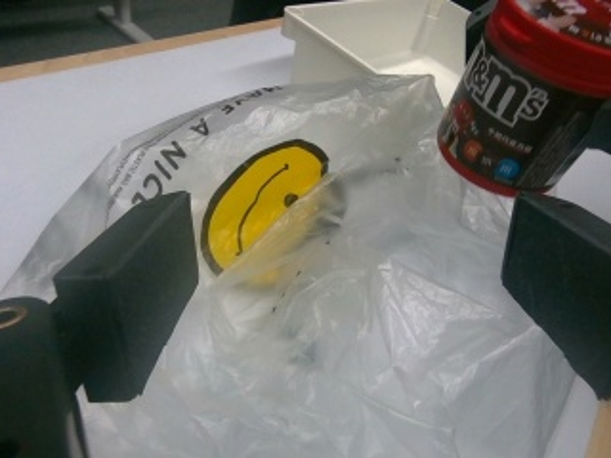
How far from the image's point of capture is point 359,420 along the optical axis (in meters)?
0.18

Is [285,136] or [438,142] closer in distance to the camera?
[438,142]

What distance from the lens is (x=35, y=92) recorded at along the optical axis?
35.9 centimetres

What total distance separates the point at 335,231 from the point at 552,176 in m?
0.13

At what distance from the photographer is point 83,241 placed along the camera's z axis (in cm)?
20.9

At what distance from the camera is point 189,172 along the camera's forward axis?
0.26 m

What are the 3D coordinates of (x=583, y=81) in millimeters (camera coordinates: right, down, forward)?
(102, -54, 146)

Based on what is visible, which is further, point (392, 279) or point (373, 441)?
point (392, 279)

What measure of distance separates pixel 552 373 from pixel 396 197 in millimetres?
167

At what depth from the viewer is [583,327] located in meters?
0.08

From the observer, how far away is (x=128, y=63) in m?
0.42

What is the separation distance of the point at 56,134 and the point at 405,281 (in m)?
0.29

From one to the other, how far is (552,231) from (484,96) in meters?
0.10

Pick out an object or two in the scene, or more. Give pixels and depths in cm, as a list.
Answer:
- plastic bag [302,287]: 21.0 cm

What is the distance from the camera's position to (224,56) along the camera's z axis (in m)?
0.48

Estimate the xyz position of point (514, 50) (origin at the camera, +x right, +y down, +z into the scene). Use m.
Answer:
(0.080, -0.068, 0.154)

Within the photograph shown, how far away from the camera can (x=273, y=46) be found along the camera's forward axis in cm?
53.0
